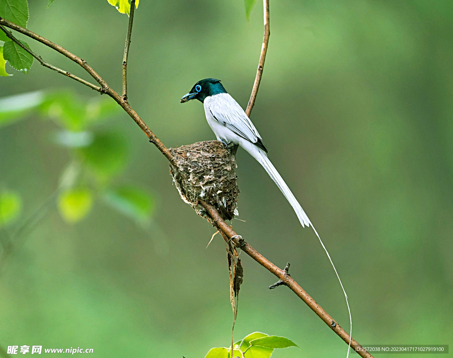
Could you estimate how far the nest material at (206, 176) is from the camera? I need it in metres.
0.503 m
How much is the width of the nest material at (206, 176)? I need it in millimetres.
64 mm
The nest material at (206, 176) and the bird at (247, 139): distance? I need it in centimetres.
6.5 cm
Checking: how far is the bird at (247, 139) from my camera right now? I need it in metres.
0.535 m
